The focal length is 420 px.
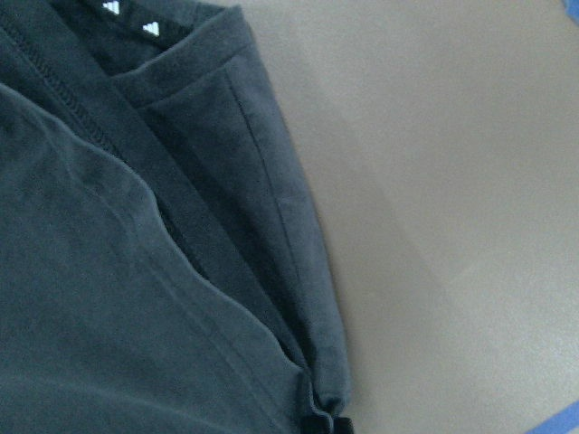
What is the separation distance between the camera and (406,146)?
6.78 inches

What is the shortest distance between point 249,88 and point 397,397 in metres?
0.15

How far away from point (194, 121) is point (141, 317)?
0.09 meters

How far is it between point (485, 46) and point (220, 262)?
13.7 cm

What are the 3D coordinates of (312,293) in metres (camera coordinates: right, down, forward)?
(0.009, 0.032, 0.170)

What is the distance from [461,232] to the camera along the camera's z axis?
0.573 feet

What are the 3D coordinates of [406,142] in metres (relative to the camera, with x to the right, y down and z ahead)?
(0.048, -0.030, 0.172)

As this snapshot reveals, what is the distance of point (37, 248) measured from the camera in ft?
0.60

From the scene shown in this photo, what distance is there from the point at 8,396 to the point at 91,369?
0.128 ft

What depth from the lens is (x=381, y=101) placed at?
0.561 ft

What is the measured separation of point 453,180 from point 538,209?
3.7 centimetres

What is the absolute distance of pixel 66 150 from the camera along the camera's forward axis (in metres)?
0.17

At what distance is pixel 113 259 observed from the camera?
179 mm

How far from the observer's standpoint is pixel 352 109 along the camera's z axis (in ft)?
0.56

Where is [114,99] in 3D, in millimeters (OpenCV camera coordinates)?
(-72, -48, 172)

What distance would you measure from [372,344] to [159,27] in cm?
16.0

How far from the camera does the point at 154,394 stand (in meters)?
0.17

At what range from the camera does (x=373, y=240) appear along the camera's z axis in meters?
0.18
